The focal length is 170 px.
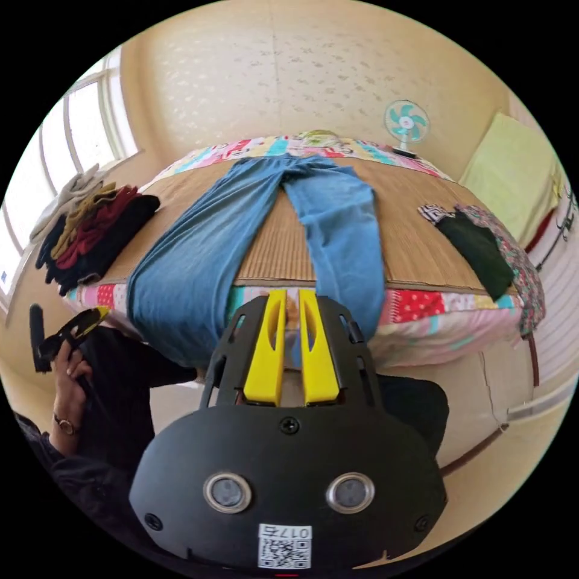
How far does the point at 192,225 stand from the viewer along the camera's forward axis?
359 millimetres

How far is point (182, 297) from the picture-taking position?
24.9 cm

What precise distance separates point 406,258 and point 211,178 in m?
0.80

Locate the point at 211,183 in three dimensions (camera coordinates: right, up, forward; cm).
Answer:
(-32.6, 46.6, 56.3)

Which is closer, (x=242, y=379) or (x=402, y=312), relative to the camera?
(x=242, y=379)

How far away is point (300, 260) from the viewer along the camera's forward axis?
284 millimetres

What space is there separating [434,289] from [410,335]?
98 millimetres

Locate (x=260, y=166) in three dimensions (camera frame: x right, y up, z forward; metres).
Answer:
(-0.123, 0.539, 0.576)

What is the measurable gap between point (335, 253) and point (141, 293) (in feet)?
1.22

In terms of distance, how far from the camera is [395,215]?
378 mm

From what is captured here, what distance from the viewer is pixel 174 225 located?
35.8 centimetres

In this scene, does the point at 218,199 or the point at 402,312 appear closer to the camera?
the point at 402,312

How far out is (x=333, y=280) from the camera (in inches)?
9.67

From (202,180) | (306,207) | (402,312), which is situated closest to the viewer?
(402,312)

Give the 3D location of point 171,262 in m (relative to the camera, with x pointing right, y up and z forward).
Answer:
(-0.230, 0.066, 0.278)

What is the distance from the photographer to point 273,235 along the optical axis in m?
0.33

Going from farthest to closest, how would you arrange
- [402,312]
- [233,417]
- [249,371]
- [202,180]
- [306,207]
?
[202,180] > [306,207] > [402,312] > [249,371] > [233,417]

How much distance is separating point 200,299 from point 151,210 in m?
0.56

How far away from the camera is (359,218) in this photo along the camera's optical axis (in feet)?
1.07

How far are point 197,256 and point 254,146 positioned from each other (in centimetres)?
125.1

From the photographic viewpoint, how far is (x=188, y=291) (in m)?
0.25

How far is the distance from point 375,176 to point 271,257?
25.52 inches

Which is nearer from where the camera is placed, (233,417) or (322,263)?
(233,417)
